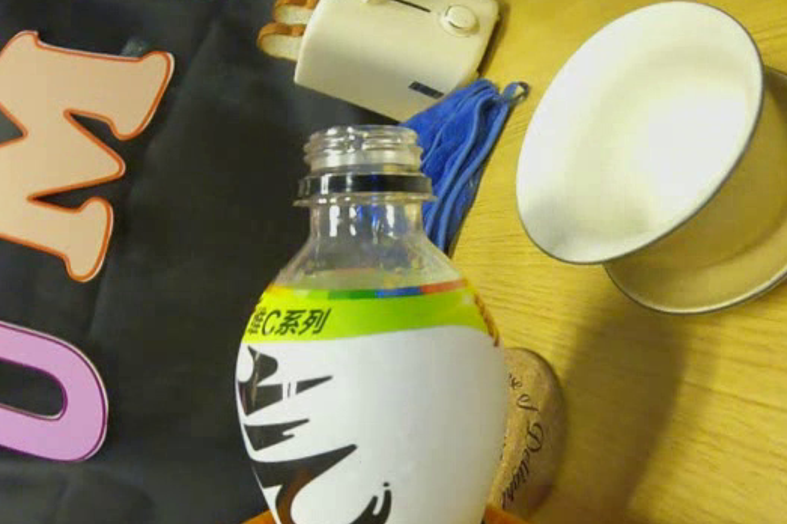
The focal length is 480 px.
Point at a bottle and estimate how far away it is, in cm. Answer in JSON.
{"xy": [373, 384], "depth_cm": 7.8}
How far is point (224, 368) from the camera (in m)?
0.630
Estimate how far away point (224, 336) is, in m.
0.622
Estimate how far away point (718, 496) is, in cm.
9.3
